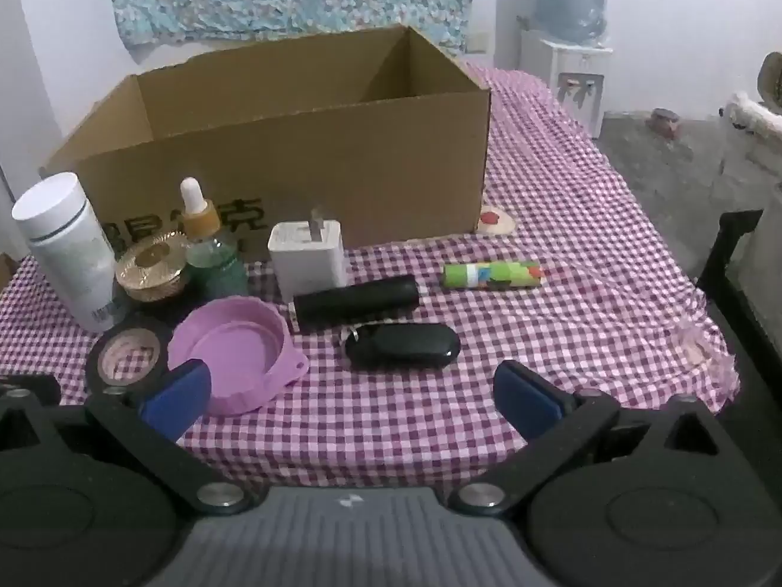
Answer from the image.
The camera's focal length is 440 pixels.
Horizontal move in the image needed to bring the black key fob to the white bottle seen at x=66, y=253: left.
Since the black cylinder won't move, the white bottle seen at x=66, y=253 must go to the right in the image to meet it.
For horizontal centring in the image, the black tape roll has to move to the right.
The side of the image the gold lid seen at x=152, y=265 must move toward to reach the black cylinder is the right.
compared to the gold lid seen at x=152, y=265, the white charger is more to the right in this shot.
